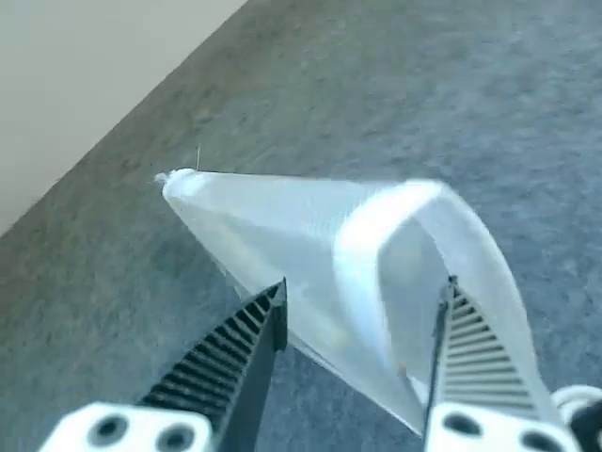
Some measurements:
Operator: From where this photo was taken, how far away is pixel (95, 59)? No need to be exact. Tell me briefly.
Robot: Pixel (95, 59) sits 47 cm from the camera.
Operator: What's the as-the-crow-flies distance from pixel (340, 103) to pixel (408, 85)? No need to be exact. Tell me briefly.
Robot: The actual distance between pixel (340, 103) and pixel (408, 85) is close to 6 cm.
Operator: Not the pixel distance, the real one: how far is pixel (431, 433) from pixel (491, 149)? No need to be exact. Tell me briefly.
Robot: Taking depth into account, pixel (431, 433) and pixel (491, 149) are 26 cm apart.
